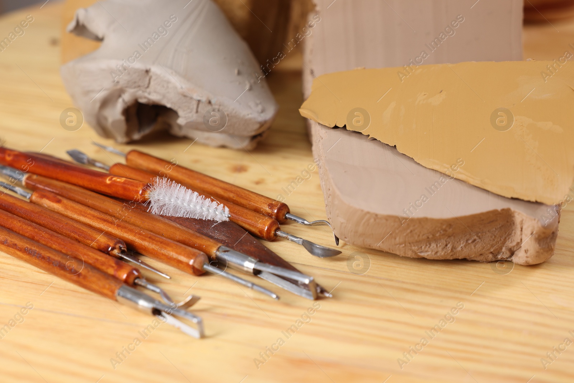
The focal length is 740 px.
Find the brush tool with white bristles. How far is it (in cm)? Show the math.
Location: (182, 202)
Opposite edges: (147, 192), (229, 215)
Apparent size = √((229 - 147)² + (215 - 192)²) = 85 px
Physical size ≈ 3.5 cm
Distance from the camera = focal length × physical size / apparent size = 740 × 3.5 / 85 = 30.5 cm
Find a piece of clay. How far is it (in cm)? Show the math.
Location: (424, 207)
Opposite edges: (321, 173), (553, 248)
Apparent size = √((553 - 321)² + (248 - 173)²) = 244 px
Physical size ≈ 9.3 cm
Distance from the camera = focal length × physical size / apparent size = 740 × 9.3 / 244 = 28.2 cm
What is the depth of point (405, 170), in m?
0.29
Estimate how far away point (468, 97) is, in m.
0.31
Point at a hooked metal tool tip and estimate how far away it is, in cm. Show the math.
Location: (160, 311)
Opposite edges: (118, 290), (204, 332)
Apparent size = √((204 - 118)² + (332 - 290)²) = 96 px
Physical size ≈ 3.4 cm
Distance from the camera = focal length × physical size / apparent size = 740 × 3.4 / 96 = 26.2 cm
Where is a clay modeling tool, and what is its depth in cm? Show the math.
Location: (173, 233)
Opposite edges: (24, 176), (315, 289)
Apparent size = √((315 - 24)² + (289 - 176)²) = 312 px
Physical size ≈ 12.3 cm
Distance from the camera = focal length × physical size / apparent size = 740 × 12.3 / 312 = 29.2 cm
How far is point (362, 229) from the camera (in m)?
0.28
